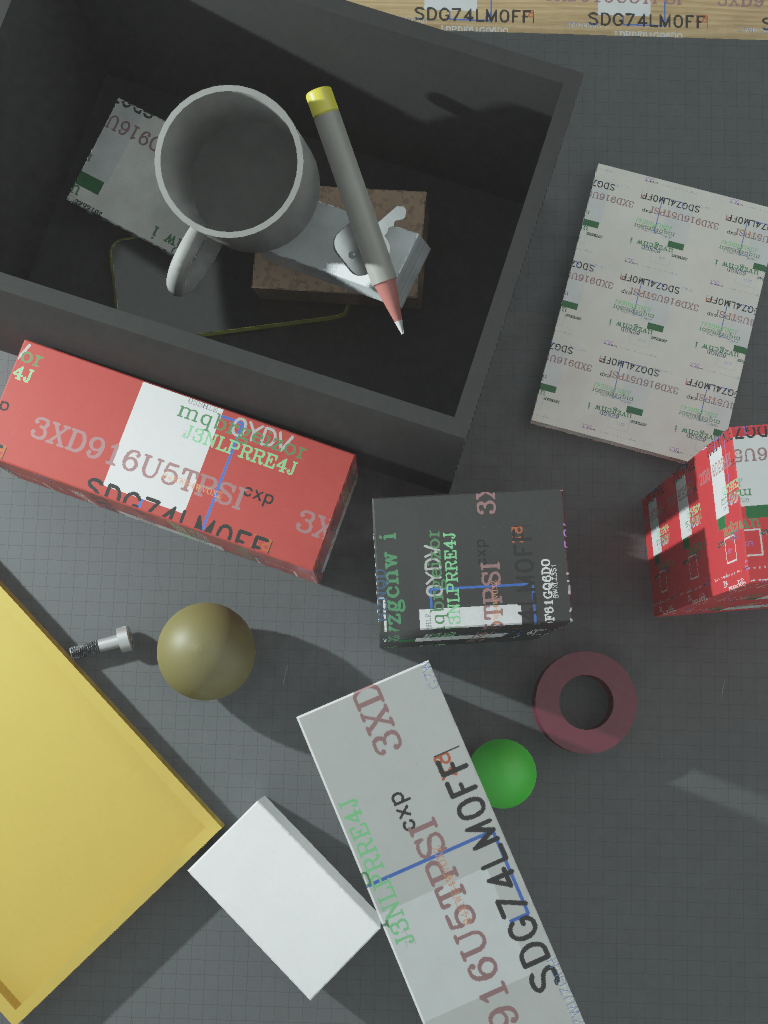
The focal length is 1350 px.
Prompt: How far back from the lens is the book located at (654, 316)? Answer in cm. No need to be exact. Number only.
Response: 84

Prompt: Camera distance of the ball located at (206, 651)? Answer in cm. No need to be exact. Number only.
Response: 76

Prompt: Please tell me the depth of the spot at (245, 447) as seen from the camera. Answer in cm. No need to be exact. Number only.
Response: 76

Prompt: For the spot at (13, 747) and the spot at (537, 972), how much farther from the camera is the first? Answer in cm. No need to be exact. Number only.
Response: 29

Prompt: Quick one: the spot at (112, 87) nearer the lens than the box located at (286, 897)?
Response: No

Prompt: Estimate depth: the spot at (586, 182). Answer in cm. No need to be exact. Number only.
Response: 86

Prompt: Now find how far the box located at (286, 897) is from the spot at (112, 87). Answer in cm. No need to be exact. Number only.
Response: 51

Prompt: What's the range from the camera to the spot at (46, 270)? Answer in cm. No need to be exact. Number only.
Response: 85

